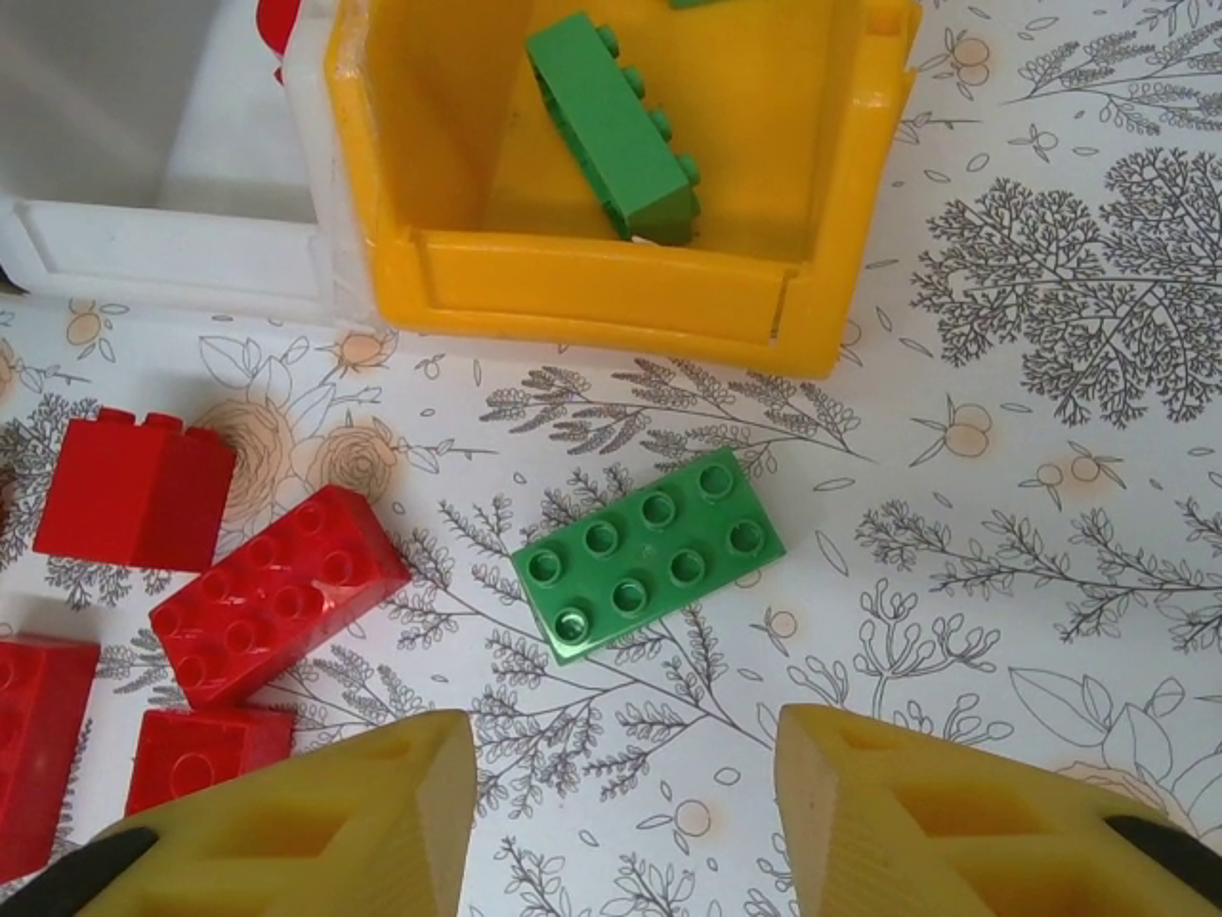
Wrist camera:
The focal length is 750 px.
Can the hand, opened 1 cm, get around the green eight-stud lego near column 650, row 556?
no
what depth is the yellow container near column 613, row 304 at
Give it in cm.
approximately 18.4 cm
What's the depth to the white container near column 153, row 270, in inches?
approximately 8.2 in
